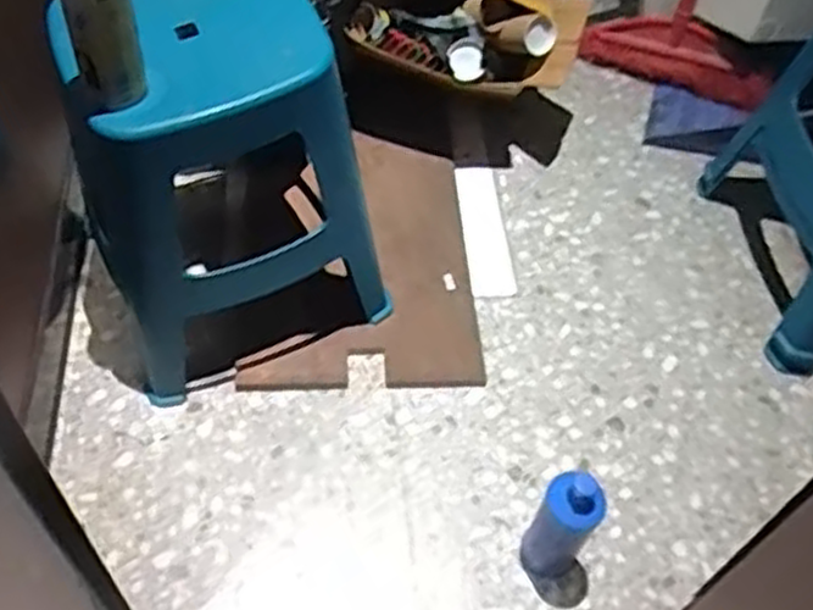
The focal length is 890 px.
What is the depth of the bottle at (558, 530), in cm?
96.4
